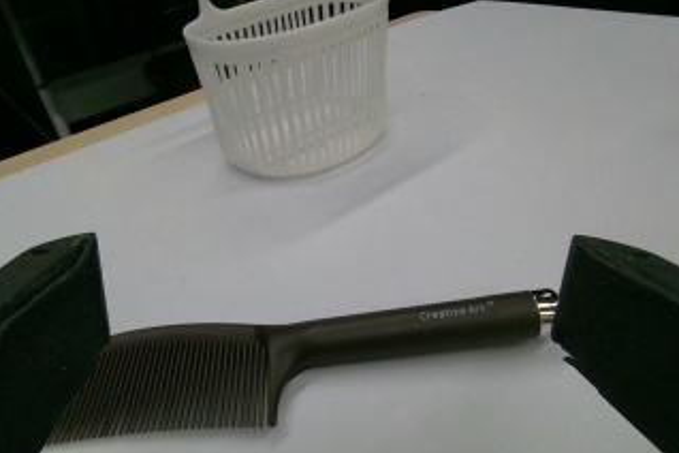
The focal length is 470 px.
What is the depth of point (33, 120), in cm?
161.9
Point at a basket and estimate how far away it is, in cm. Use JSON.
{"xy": [289, 50], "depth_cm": 25.4}
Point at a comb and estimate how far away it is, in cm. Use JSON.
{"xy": [184, 377], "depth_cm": 18.7}
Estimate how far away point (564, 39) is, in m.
0.46
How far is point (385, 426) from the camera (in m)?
0.17
